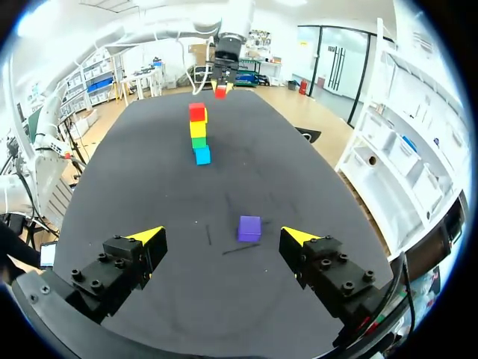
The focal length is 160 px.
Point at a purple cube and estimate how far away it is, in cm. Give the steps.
Location: (250, 228)
Endpoints: (237, 228), (261, 230)
Span in the image = sqrt((261 - 237)**2 + (230 - 228)**2) = 24 px
Real span ~ 3.3 cm
Depth = focal length * real span / span in the image = 160 * 3.3 / 24 = 22.0 cm
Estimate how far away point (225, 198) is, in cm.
28.1
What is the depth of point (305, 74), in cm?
336.6
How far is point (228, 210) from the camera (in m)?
0.263
